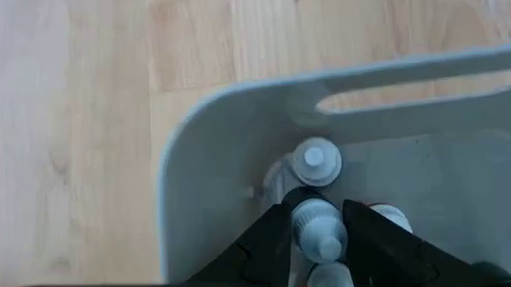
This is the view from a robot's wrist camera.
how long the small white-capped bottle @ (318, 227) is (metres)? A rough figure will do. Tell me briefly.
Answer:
Measured along its longest side, the small white-capped bottle @ (318, 227) is about 0.02 metres.
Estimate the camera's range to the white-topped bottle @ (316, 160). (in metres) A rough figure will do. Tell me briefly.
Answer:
From where the picture was taken, the white-topped bottle @ (316, 160) is about 0.11 metres away.
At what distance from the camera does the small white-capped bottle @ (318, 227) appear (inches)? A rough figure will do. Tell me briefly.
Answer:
From where the picture was taken, the small white-capped bottle @ (318, 227) is about 3 inches away.
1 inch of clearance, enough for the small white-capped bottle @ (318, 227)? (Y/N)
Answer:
Y
